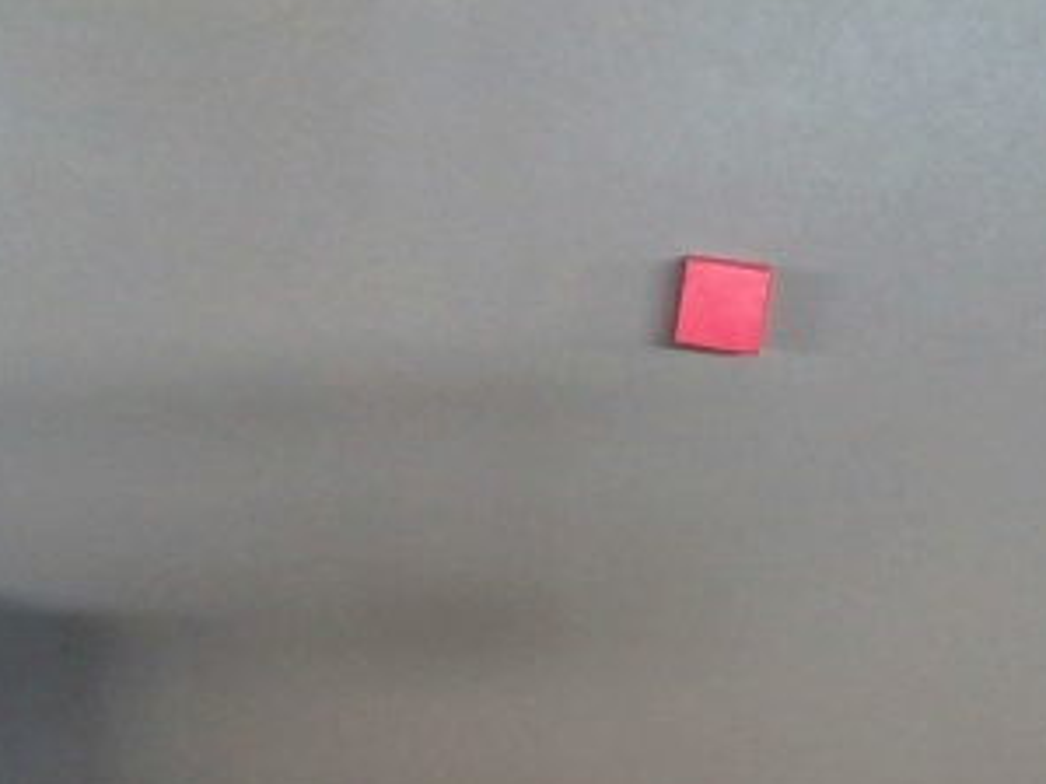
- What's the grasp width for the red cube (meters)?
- About 0.037 m, judging by the image.
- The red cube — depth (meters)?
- I'd say 0.552 m.
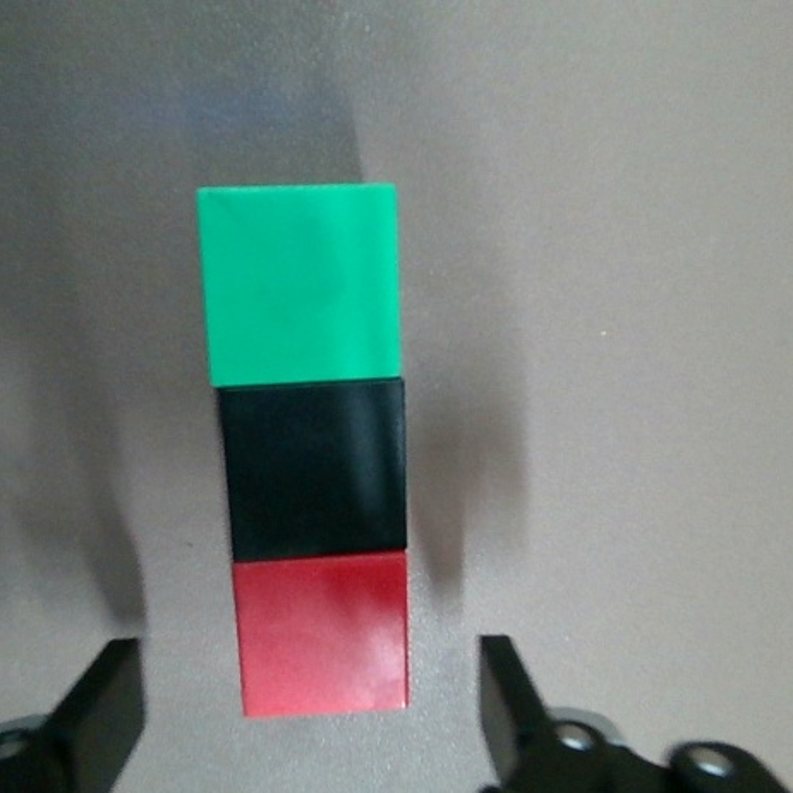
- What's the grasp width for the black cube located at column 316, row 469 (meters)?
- About 0.032 m, judging by the image.
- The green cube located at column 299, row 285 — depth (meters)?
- I'd say 0.112 m.
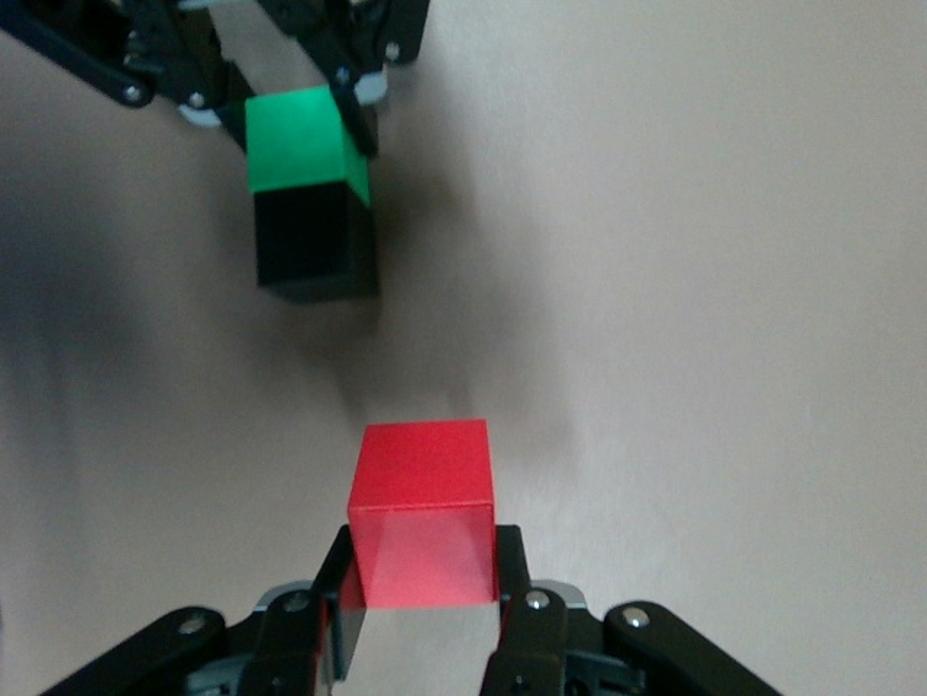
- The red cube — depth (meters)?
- I'd say 0.127 m.
